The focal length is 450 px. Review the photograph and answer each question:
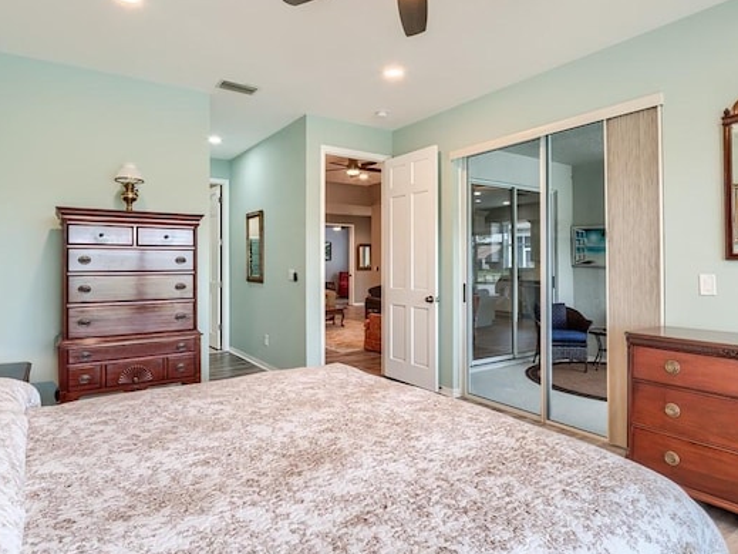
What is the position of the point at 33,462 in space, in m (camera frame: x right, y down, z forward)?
(-0.97, 0.53, 1.26)

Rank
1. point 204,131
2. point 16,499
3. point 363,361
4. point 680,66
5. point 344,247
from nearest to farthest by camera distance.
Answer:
point 16,499 < point 680,66 < point 204,131 < point 363,361 < point 344,247

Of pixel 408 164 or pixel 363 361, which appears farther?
pixel 363 361

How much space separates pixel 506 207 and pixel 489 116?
81 cm

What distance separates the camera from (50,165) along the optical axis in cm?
313

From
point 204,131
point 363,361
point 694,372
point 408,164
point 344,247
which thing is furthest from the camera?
point 344,247

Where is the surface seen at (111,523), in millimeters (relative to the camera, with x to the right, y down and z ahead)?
(-565, 537, 966)

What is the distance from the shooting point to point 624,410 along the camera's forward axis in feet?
10.1

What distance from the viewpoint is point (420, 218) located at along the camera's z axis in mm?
4378

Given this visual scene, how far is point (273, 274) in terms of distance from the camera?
4970 mm

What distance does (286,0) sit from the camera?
6.59ft

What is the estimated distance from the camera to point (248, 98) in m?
3.90

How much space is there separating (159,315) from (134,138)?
147 cm

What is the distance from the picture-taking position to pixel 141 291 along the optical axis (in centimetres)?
304

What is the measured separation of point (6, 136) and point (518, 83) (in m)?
3.84

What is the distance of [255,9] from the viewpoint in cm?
252

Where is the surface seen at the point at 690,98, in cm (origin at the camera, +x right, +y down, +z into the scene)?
(189, -106, 271)

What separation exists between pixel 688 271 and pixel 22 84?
180 inches

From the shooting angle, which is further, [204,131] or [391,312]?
[391,312]

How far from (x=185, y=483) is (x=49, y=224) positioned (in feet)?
9.40

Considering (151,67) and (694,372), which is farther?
(151,67)

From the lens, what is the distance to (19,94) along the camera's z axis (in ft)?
9.91

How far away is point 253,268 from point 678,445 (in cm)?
444
